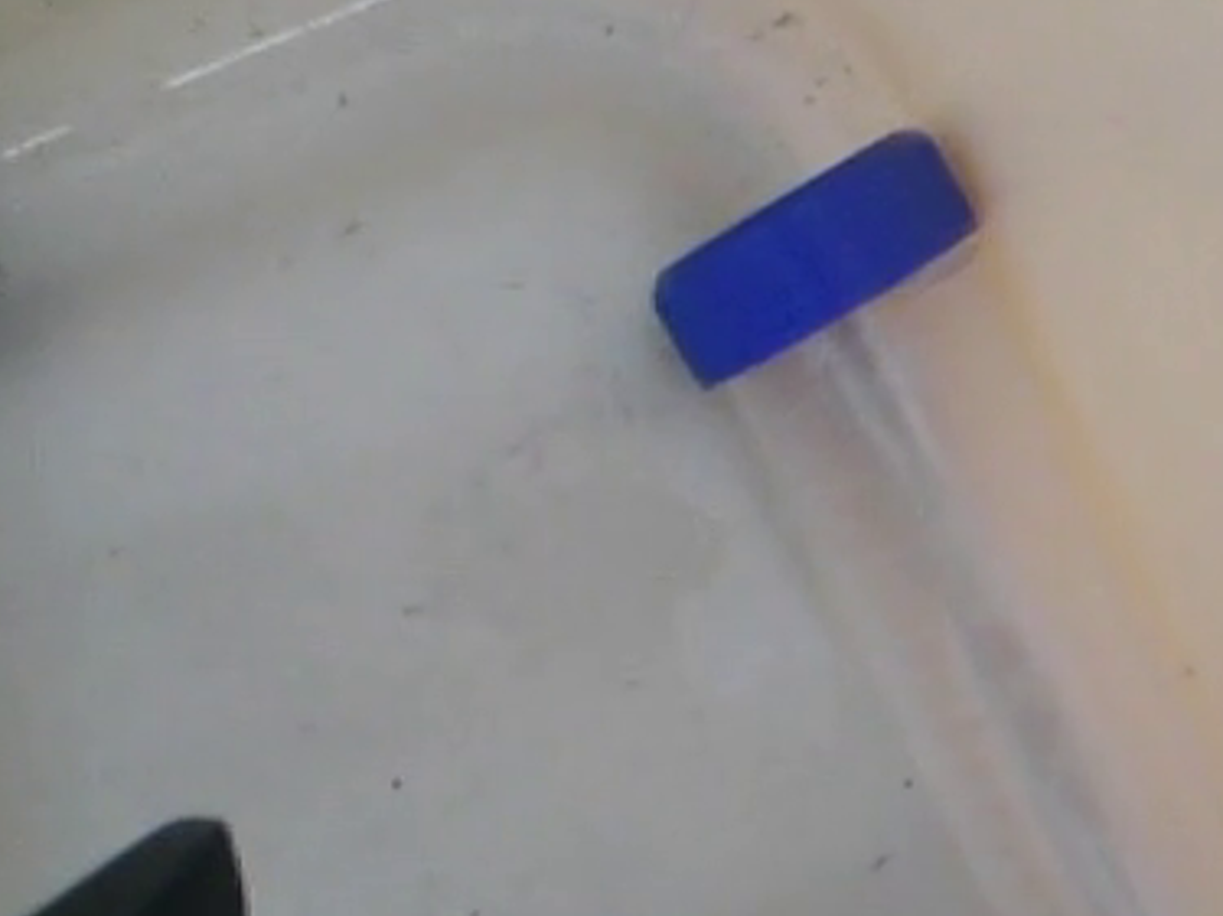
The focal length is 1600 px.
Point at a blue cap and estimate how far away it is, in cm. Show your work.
Location: (843, 239)
Edge pixels: (671, 338), (955, 176)
Apparent span = sqrt((955 - 671)^2 + (338 - 176)^2) = 327 px
Physical span ≈ 3.3 cm
Depth = focal length * physical span / apparent span = 1600 * 3.3 / 327 = 16.1 cm
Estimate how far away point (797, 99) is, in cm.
17.5
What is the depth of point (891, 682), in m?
0.184
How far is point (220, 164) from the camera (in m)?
0.178
